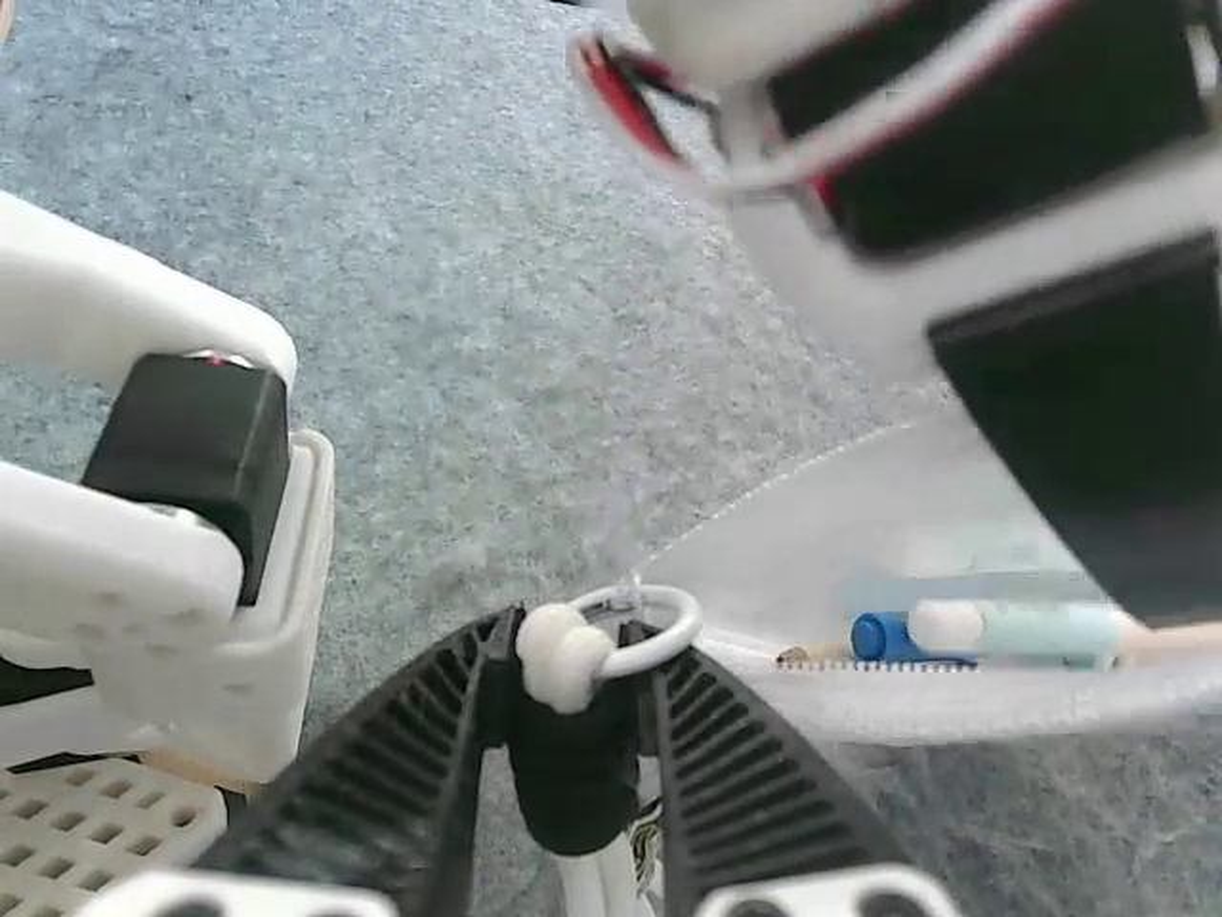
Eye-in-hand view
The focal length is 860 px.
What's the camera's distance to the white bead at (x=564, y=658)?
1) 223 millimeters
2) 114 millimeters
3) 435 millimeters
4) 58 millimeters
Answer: 2)
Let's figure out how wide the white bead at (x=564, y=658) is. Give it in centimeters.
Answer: 1.3 centimeters
